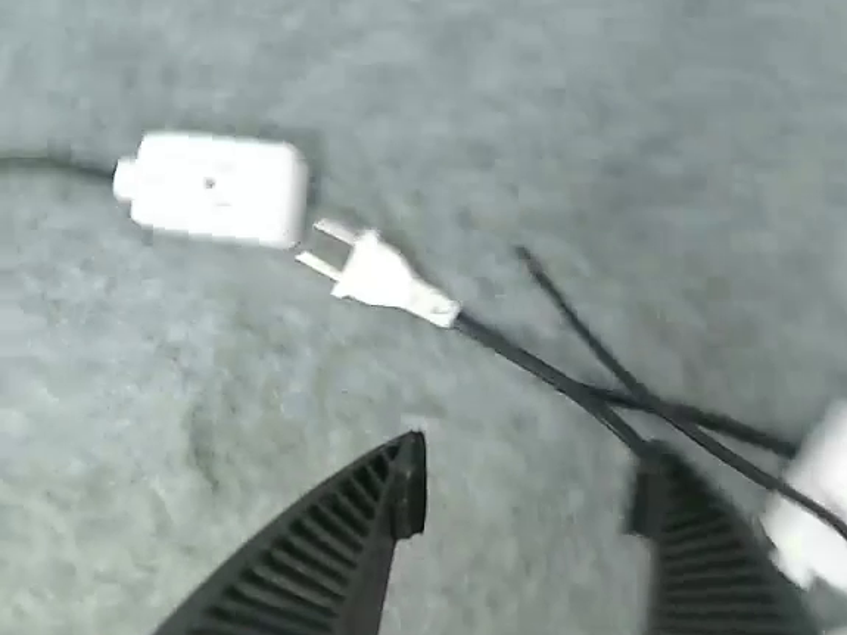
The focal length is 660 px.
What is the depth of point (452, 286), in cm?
22.4
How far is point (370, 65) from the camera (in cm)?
22.8
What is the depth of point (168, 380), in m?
0.223
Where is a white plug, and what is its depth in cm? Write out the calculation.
Pixel: (211, 186)
Edges: (116, 174), (305, 198)
Size in pixels = √((305 - 116)² + (198 - 174)²) = 191 px
Real size ≈ 5.9 cm
Depth = focal length · real size / size in pixels = 660 · 5.9 / 191 = 20.4 cm
